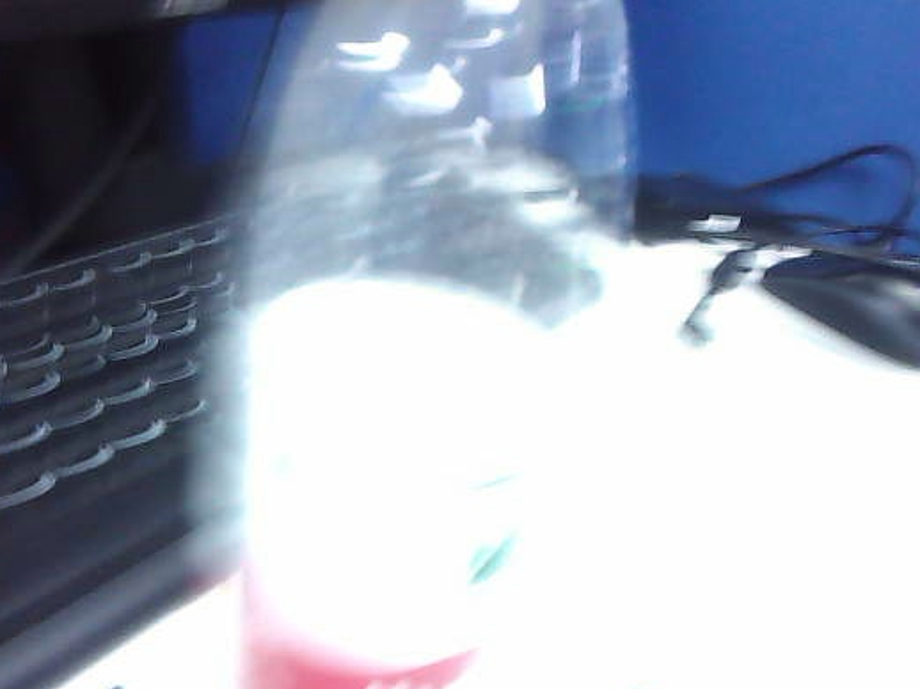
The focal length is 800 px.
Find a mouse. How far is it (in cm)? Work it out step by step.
Pixel: (894, 315)
Edge pixels: (850, 337), (878, 272)
Size in pixels = √((878 − 850)² + (337 − 272)²) = 71 px
Actual size ≈ 3.9 cm
Distance from the camera = focal length × actual size ÷ size in pixels = 800 × 3.9 ÷ 71 = 43.9 cm
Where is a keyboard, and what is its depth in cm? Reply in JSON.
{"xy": [45, 402], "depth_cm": 26.6}
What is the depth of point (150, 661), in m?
0.227
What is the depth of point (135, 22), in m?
0.275
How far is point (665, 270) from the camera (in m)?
0.482
